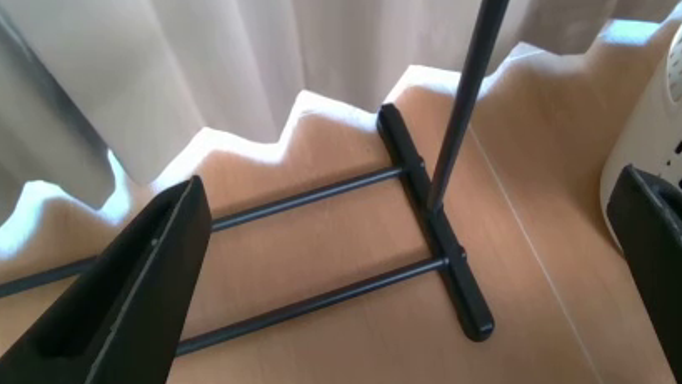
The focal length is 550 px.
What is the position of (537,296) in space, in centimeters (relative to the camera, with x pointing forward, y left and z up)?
(77.3, -28.5, -15.1)

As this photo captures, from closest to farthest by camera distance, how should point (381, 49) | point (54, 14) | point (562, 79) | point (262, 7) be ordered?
point (54, 14), point (262, 7), point (381, 49), point (562, 79)

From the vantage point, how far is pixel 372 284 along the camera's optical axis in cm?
77.1

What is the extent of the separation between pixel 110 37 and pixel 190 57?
0.11 meters

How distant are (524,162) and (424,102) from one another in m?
0.20

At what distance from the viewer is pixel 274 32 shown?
28.60 inches

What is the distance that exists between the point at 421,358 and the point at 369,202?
0.25 metres

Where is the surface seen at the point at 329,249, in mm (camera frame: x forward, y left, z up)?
(811, 17, -85)

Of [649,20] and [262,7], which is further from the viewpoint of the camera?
[649,20]

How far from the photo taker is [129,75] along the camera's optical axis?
0.68 m

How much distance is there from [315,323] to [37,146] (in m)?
0.42

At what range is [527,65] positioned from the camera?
38.47 inches

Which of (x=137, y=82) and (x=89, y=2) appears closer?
(x=89, y=2)

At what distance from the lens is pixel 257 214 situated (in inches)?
32.72

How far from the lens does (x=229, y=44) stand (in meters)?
0.67

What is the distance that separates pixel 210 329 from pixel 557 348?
481 mm

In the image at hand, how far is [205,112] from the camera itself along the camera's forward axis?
32.48 inches

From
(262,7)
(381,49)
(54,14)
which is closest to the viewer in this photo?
(54,14)

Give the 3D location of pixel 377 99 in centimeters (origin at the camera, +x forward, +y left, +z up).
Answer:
(87.9, -5.9, 14.8)

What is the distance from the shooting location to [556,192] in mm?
855

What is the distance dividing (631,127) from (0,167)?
87.9 centimetres

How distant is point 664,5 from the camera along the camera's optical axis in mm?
955
